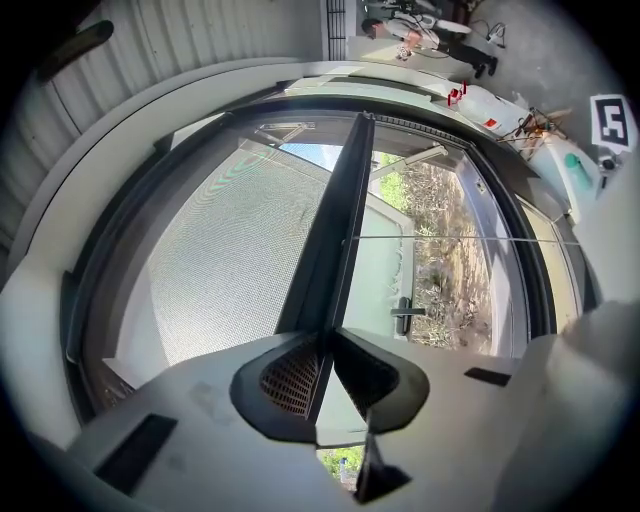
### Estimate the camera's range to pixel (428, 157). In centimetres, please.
35.2 centimetres

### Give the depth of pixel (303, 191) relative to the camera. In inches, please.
19.1 inches

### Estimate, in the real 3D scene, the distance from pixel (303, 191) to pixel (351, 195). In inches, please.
15.5 inches

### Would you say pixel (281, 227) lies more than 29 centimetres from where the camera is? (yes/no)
yes

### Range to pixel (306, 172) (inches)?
19.9 inches

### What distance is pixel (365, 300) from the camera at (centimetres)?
43.3 centimetres

